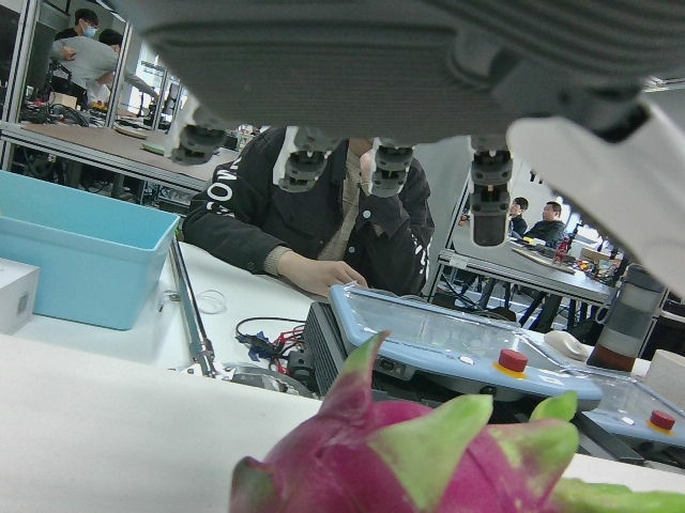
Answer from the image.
**Question:** Of the point at (444,370) and the point at (360,440), which lies nearer to the camera?
[A] the point at (360,440)
[B] the point at (444,370)
**Answer:** A

**Question:** Of the point at (243,44) and the point at (351,401), which lies nearer to the camera?
[A] the point at (243,44)
[B] the point at (351,401)
**Answer:** A

**Question:** Of the point at (107,482) and the point at (534,37), which lies nearer to the camera?
[A] the point at (107,482)
[B] the point at (534,37)
**Answer:** B

**Question:** Depth of the point at (524,42) from the viewer?
[A] 124 millimeters
[B] 246 millimeters
[C] 32 millimeters
[D] 63 millimeters
**Answer:** D

**Question:** Between the point at (534,37) and the point at (243,44), what's the distance?
[A] 41 millimeters
[B] 18 millimeters
[C] 62 millimeters
[D] 27 millimeters
**Answer:** A

